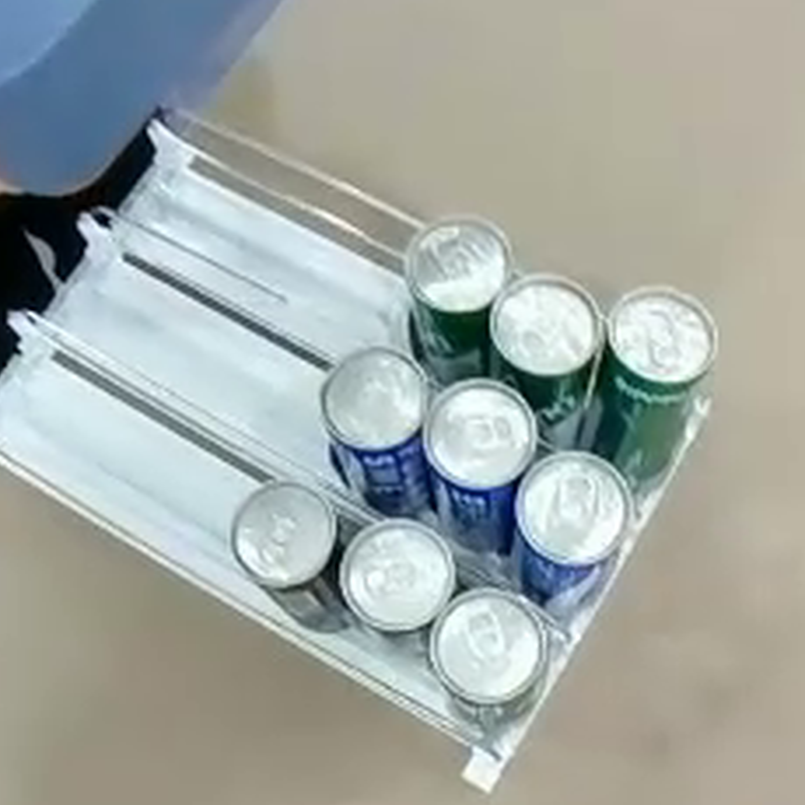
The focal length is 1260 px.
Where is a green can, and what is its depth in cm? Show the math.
Position in the image: (540, 320)
Edge pixels: (495, 362), (596, 362)
Span in pixels = 596 - 495 = 101 px
Physical span ~ 4.7 cm
Depth = focal length * physical span / span in pixels = 1260 * 4.7 / 101 = 58.6 cm
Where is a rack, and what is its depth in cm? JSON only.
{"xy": [159, 393], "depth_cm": 74.4}
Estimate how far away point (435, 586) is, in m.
0.569
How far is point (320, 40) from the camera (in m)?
0.804
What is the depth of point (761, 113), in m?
0.753
